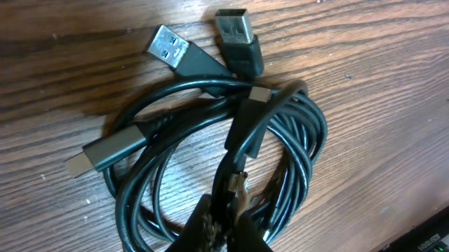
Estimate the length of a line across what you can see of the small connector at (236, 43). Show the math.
True size ≈ 1.6 cm
Edge pixels: (220, 47), (257, 40)
Size in the image = √((257 − 220)² + (47 − 40)²) = 38 px
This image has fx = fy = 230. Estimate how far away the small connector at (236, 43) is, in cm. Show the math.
Depth = focal length × true size / size in the image = 230 × 1.6 / 38 = 9.7 cm
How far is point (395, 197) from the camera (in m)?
0.27
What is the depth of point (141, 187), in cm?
10.7
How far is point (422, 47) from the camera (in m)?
0.16
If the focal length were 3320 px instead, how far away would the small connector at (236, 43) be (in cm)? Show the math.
Depth = focal length × true size / size in the image = 3320 × 1.6 / 38 = 139.8 cm
